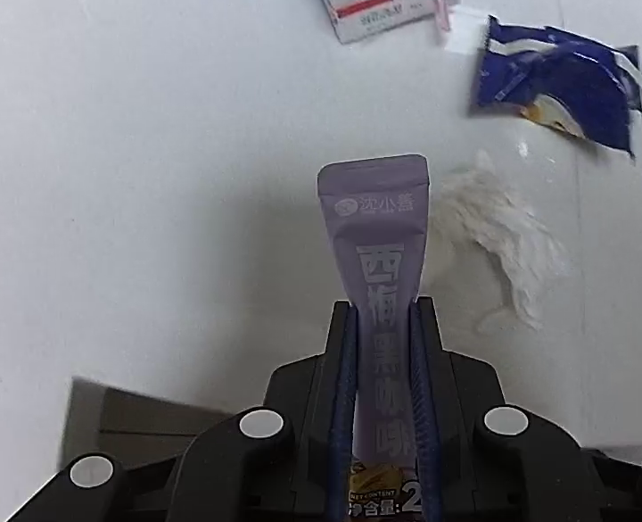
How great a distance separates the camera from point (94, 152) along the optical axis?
23.8 centimetres

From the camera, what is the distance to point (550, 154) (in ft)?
0.773

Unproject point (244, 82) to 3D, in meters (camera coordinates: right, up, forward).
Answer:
(-0.037, 0.083, 0.249)

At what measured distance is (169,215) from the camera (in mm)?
228

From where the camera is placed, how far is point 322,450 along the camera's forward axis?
0.078 meters

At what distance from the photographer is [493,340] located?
210mm

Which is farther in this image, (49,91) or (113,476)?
(49,91)

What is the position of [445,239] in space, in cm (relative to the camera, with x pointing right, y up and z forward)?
(4.9, 0.8, 21.5)

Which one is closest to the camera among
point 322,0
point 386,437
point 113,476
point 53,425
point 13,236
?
point 113,476

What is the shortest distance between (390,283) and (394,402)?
0.027 meters

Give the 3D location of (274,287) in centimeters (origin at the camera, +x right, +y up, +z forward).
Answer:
(-1.9, -1.1, 21.8)

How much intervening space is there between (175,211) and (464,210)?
119 mm

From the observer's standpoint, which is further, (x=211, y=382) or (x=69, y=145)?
(x=69, y=145)

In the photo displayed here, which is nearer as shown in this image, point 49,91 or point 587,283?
point 587,283

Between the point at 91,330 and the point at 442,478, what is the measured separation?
0.181 m

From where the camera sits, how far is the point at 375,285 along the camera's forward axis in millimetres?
124

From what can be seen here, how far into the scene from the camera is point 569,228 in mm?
224

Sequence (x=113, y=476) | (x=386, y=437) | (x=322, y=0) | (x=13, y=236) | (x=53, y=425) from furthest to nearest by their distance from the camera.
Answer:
(x=322, y=0) > (x=13, y=236) > (x=53, y=425) > (x=386, y=437) > (x=113, y=476)

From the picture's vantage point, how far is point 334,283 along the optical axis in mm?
218

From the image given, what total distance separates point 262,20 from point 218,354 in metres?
0.166

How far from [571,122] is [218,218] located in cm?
16.0

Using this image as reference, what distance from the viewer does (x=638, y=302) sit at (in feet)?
0.699

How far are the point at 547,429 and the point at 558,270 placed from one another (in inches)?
5.52
